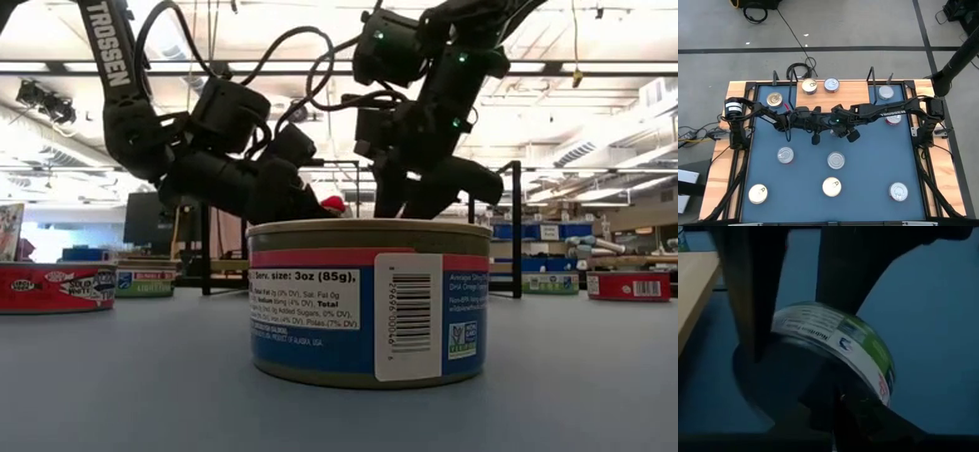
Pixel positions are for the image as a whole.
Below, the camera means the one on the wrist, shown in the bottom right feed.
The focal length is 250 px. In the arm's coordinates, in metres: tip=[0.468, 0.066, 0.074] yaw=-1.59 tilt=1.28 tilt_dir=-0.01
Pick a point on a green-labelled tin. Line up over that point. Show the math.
Green-labelled tin: pixel (834, 344)
Going straight down, the gripper lands at: (835, 382)
Error right in the picture: about 0.000 m
Error up in the picture: about 0.005 m
Picture right, in the arm's axes = (cos(yaw), sin(yaw)) = (cos(-1.59), sin(-1.59)) = (-0.019, -1.000)
Picture up, in the arm's axes = (-sin(yaw), cos(yaw)) = (1.000, -0.019)
Move = error right * picture right + error up * picture up = 0.000 * (-0.019, -1.000) + 0.005 * (1.000, -0.019) = (0.005, 0.000) m
Target = tip + move = (0.468, 0.066) + (0.005, 0.000) = (0.473, 0.066) m
Distance to move = sqrt(0.005^2 + 0.000^2) = 0.005 m
Lined up before the move (within 0.02 m)? 0.005 < 0.02, so yes
